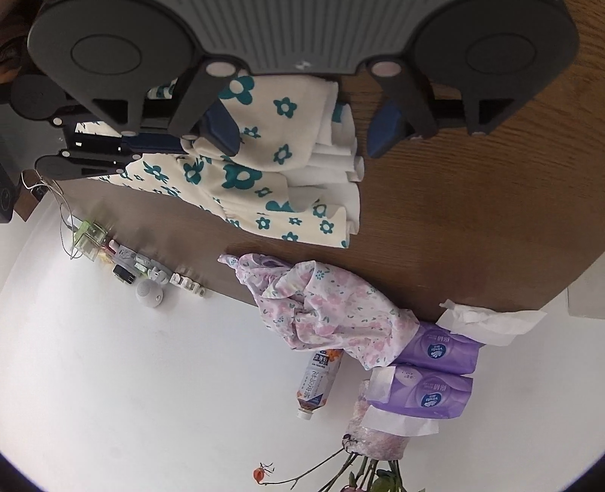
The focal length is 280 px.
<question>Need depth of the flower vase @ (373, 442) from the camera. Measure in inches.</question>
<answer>14 inches.</answer>
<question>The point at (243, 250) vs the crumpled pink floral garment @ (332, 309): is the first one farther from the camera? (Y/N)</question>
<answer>Y.</answer>
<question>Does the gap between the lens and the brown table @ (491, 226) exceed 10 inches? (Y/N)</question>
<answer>N.</answer>
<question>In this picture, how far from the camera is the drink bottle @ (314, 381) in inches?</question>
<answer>20 inches.</answer>
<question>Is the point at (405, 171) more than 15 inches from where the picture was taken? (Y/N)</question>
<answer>N.</answer>
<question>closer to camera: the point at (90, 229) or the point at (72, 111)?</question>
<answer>The point at (72, 111).</answer>
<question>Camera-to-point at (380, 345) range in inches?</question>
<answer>14 inches.</answer>
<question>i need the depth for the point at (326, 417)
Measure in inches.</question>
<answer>19 inches.</answer>
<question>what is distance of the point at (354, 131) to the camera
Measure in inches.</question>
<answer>7 inches.</answer>
